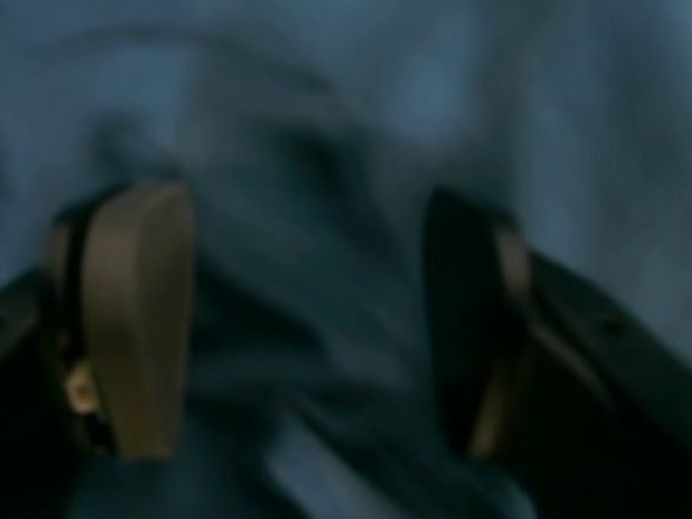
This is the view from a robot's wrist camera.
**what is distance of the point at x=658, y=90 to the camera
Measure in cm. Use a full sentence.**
In camera coordinates, the point at x=658, y=90 has a depth of 12.8 cm.

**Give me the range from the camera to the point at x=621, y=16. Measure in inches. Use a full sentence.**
The camera is separated from the point at x=621, y=16 by 5.0 in.

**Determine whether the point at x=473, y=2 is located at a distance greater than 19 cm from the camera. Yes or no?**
No

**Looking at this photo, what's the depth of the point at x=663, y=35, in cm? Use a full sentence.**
Relative to the camera, the point at x=663, y=35 sits at a depth of 12.5 cm.

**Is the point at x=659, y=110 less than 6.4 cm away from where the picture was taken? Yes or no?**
No

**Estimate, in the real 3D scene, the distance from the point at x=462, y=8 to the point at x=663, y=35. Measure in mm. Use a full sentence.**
The point at x=462, y=8 and the point at x=663, y=35 are 38 mm apart.

